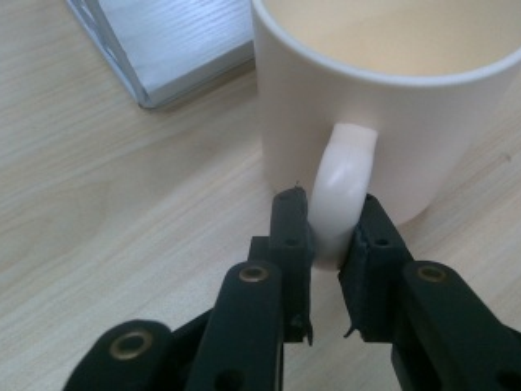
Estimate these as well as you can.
What length does the mug handle have?
3.8 cm

Can I get the width of the mug handle?
1.2 cm

From the camera, how far is the mug handle?
8.3 cm

